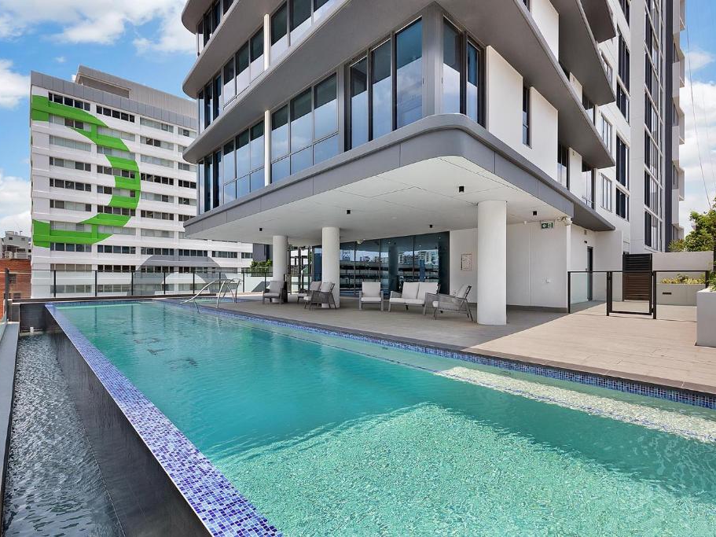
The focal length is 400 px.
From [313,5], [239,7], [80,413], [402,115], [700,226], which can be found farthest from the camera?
[700,226]

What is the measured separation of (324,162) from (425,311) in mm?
5615

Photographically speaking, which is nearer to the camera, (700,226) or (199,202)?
(199,202)

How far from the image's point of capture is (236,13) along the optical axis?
11329mm

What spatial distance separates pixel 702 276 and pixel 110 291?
87.8ft

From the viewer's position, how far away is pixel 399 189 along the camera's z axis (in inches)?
339

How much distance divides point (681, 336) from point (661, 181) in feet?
92.9

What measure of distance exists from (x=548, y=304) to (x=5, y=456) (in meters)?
13.3

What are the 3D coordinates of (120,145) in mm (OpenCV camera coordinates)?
(-30231, -15610, 50041)

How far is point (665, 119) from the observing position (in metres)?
31.4

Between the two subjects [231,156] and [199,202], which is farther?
[199,202]

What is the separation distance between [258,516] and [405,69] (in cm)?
745

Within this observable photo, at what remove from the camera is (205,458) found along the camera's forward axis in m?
2.85

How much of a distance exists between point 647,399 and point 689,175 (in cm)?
4979

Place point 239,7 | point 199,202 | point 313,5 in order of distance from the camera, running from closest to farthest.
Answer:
point 313,5 < point 239,7 < point 199,202

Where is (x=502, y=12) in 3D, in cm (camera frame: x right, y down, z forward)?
(255, -452, 703)

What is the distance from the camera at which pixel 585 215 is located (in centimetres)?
1362

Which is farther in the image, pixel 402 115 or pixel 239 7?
pixel 239 7

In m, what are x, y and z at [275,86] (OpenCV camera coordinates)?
(-2.13, -4.70, 10.18)

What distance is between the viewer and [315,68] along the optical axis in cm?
919

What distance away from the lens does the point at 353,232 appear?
16.2 metres

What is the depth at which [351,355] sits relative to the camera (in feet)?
23.1

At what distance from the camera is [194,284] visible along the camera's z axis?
2258 centimetres
